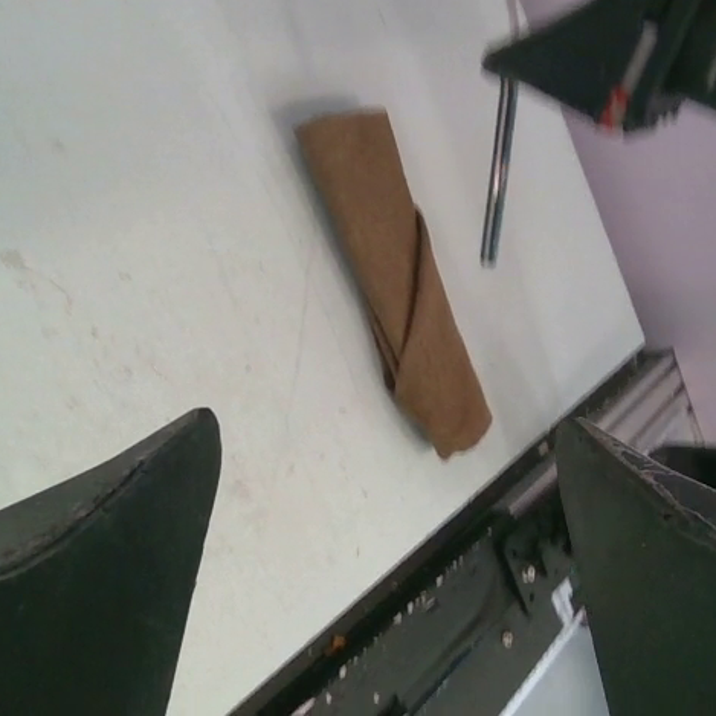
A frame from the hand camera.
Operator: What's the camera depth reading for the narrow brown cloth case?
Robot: 45.4 centimeters
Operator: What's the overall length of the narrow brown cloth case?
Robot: 25.2 centimeters
